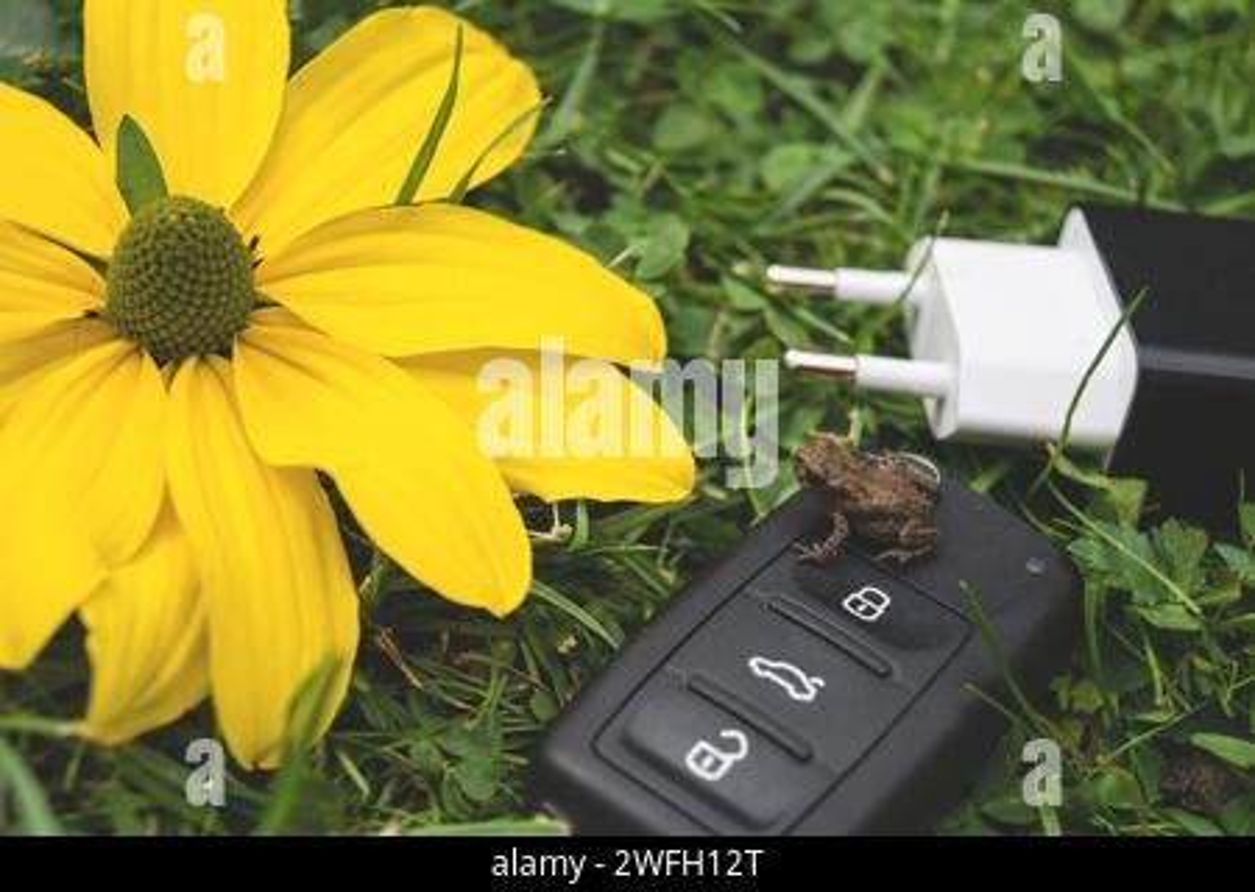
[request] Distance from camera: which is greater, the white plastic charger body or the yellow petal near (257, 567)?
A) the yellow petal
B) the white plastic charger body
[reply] B) the white plastic charger body
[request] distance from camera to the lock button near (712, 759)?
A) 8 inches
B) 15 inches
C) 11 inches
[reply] C) 11 inches
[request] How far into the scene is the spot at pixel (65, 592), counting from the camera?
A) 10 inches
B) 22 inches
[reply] A) 10 inches
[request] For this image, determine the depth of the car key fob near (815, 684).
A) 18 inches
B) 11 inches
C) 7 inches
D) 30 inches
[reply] B) 11 inches
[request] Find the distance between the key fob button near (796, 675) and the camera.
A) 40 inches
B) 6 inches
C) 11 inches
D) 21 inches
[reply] C) 11 inches
